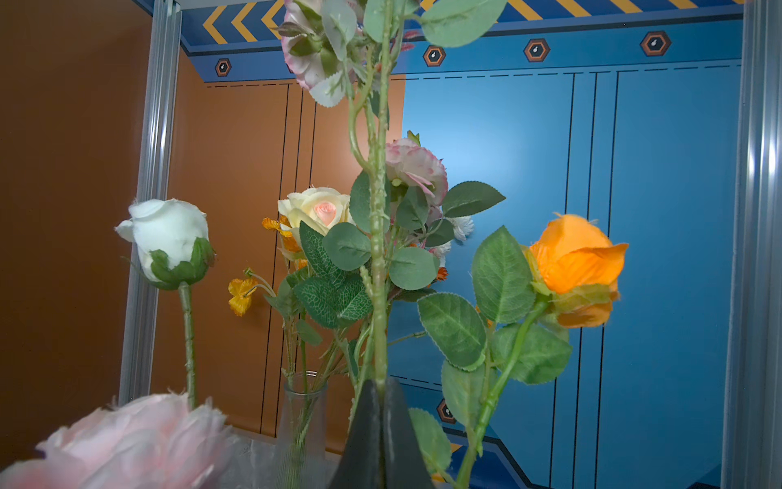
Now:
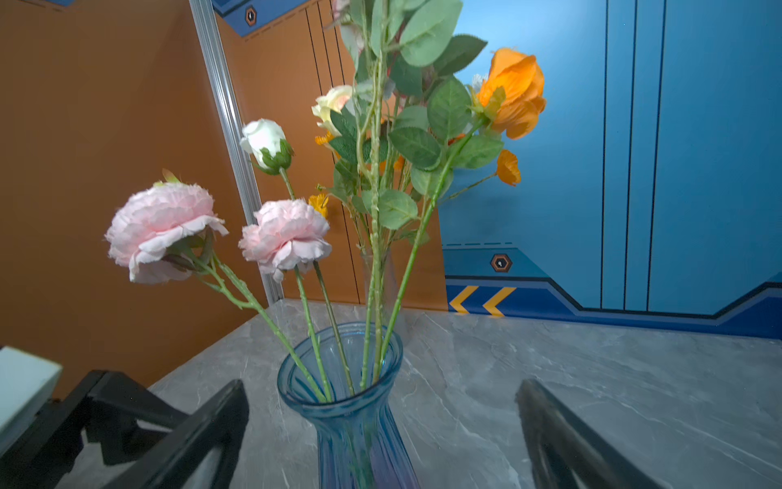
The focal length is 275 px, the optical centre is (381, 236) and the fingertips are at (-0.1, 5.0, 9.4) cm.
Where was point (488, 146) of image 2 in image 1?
[554, 348]
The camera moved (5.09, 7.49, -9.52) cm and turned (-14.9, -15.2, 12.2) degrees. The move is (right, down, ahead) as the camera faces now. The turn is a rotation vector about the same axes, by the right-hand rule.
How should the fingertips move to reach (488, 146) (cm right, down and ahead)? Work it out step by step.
In image 1: (554, 348)
Lens distortion: small
Without the rotation = (554, 348) rotated by (14.9, 15.2, -12.2) degrees = (681, 235)
Disparity in x = 681 - 488 = 193 px
Pixels from centre = 681 - 381 = 300 px
Depth = (focal length × move right - pixels from centre × move ahead) / disparity = (275 × 5.09 - 300 × (-9.52)) / 193 = (1399.75 - (-2856)) / 193 = 4255.75 / 193 = 22.1 cm
Right of the camera ≈ 8.6 cm
Down from the camera ≈ -6.8 cm
Offset = (right, down, depth) - fingertips = (8.6, -6.8, 22.1) - (-0.1, 5.0, 9.4) = (8.7, -11.8, 12.7) cm
Would the fingertips close on that exact spot? no
